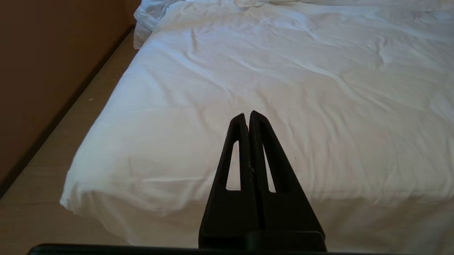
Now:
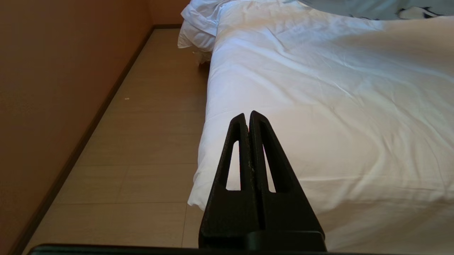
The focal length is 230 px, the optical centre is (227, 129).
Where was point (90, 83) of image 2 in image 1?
[48, 84]
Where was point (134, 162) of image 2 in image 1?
hidden
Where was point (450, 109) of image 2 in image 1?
[319, 109]
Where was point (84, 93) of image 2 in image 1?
[41, 94]
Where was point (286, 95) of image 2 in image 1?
[166, 96]
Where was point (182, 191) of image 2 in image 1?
hidden
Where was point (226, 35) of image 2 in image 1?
[151, 37]
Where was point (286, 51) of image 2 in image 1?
[195, 52]
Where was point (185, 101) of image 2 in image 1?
hidden
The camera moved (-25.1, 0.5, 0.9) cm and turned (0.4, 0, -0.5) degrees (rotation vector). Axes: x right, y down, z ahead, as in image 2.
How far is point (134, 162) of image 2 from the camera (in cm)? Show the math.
In image 1: hidden, so can't triangulate
Depth by eye ≈ 114.6 cm
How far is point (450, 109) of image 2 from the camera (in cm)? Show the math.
In image 1: (319, 109)
Lens distortion: small
With the camera's turn undone = (319, 109) rotated by (-0.4, 0, 0.5) degrees = (319, 111)
Shift in x = 319 − 450 = -131 px
Pixels from centre = 319 − 227 = 92 px
Depth = (focal length × move right − pixels from centre × move ahead) ÷ shift = (230 × (-25.1) − 92 × 0.9) ÷ (-131) = (-5773 − 82.8) ÷ (-131) = -5855.8 ÷ (-131) = 44.7 cm
